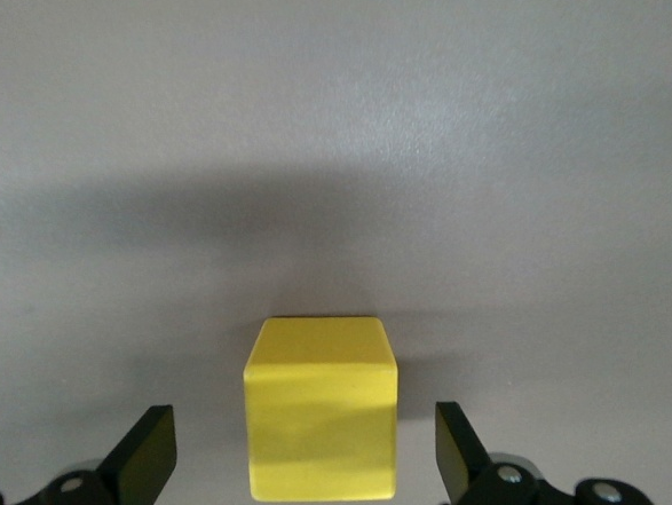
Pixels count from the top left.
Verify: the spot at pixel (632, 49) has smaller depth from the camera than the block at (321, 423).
No

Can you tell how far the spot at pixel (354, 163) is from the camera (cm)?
Around 17.5 centimeters

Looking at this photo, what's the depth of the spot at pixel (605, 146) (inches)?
Around 6.9 inches

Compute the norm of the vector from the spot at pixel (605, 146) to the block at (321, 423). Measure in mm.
Around 152 millimeters

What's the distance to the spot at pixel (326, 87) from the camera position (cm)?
Around 16.9 centimeters

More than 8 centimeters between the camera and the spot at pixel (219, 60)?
Yes

